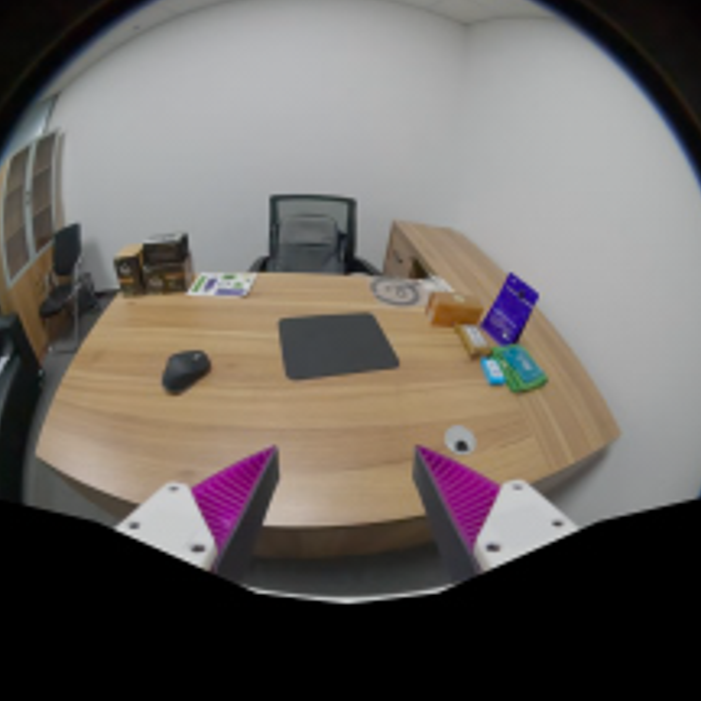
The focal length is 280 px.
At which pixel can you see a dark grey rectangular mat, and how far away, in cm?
(335, 345), 65.7 cm

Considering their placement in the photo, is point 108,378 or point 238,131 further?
point 238,131

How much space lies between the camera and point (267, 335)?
0.651 m

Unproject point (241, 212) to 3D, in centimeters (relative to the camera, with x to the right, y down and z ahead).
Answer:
(-74.6, -94.6, 168.6)

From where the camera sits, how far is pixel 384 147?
1508 mm

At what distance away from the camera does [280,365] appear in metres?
0.589

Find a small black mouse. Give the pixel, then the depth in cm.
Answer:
(186, 371), 48.7 cm

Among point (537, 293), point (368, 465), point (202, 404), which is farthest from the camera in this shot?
point (537, 293)

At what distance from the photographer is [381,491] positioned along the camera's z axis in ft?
1.368

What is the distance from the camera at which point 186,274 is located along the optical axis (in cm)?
71.3

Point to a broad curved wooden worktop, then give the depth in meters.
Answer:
(309, 433), 0.482 meters

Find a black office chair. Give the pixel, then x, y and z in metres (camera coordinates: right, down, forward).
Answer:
(309, 235), at (-0.179, -0.510, 1.180)

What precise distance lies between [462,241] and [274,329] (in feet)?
4.318

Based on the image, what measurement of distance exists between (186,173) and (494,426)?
7.038ft

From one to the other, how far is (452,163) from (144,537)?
223.7 cm

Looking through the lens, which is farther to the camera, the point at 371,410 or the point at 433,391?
the point at 433,391

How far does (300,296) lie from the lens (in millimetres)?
794

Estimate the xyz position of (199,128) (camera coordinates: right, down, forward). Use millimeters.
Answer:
(-981, -1444, 1188)

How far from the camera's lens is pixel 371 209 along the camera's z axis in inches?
71.06

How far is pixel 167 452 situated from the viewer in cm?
39.1

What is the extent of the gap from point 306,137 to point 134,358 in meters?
1.647
